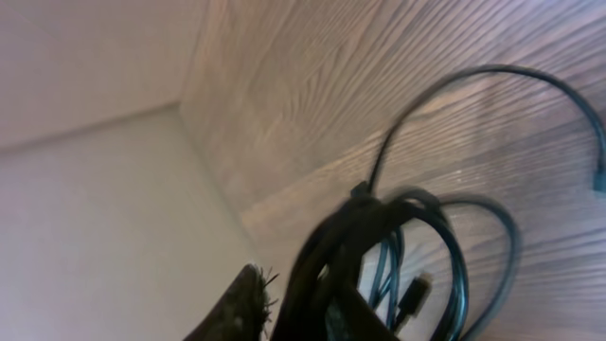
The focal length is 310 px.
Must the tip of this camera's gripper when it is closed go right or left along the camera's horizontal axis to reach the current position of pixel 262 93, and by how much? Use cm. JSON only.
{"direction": "left", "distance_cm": 6.9}

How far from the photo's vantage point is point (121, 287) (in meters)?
0.754

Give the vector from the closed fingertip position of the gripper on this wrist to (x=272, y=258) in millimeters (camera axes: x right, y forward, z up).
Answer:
(-79, 774, -218)

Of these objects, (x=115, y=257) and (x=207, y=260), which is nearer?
(x=115, y=257)

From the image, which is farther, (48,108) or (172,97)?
(172,97)

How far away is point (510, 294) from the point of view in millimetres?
358

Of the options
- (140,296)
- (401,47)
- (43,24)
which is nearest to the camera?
(401,47)

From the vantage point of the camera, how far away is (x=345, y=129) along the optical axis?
44.9 centimetres

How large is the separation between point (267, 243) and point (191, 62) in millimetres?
505

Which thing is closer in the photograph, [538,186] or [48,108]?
[538,186]

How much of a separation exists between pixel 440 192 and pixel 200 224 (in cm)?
70.6

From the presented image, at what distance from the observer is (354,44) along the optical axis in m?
0.377

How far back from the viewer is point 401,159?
39.5 centimetres

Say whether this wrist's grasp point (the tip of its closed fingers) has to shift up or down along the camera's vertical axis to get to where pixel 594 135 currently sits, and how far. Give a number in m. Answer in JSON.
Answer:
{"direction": "up", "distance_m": 0.061}

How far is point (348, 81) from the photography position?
0.406 meters

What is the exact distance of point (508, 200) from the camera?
0.316 metres

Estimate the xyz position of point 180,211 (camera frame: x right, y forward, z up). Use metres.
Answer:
(-0.342, 0.875, -0.122)

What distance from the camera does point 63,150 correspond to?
0.785 metres

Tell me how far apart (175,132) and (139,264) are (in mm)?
392

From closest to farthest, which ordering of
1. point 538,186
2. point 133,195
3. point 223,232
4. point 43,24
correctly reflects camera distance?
point 538,186
point 43,24
point 133,195
point 223,232

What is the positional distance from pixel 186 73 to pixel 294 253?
0.524 m

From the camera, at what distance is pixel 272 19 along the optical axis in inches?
18.34

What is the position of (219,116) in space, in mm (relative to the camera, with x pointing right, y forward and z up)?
(-196, 742, 125)

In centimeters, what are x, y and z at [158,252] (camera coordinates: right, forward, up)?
(-37.9, 81.7, -22.3)

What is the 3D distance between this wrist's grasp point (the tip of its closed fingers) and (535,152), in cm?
29.0

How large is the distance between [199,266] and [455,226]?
0.701 metres

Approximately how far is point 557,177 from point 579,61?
10.1 centimetres
